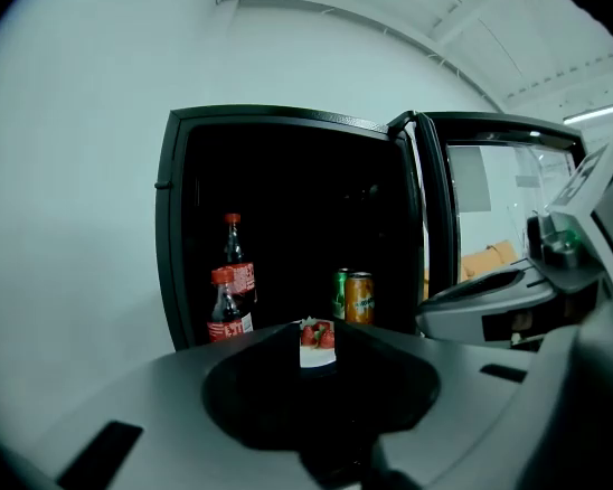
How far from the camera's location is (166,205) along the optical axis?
159mm

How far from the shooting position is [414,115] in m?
0.198

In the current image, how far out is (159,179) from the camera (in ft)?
0.507

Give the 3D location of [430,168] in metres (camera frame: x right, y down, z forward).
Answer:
(0.185, -0.113, 0.202)

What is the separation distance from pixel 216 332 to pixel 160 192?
0.178 meters

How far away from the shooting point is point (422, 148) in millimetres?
205

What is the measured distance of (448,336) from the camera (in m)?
0.101

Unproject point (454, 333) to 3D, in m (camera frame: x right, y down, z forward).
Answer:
(0.114, 0.072, 0.097)

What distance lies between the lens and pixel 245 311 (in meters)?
0.209

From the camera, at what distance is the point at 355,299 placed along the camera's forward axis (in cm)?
30.0

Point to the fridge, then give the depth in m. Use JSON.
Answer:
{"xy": [290, 115], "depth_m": 0.181}

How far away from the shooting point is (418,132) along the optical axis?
0.666ft

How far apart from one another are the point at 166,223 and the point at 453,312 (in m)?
0.287
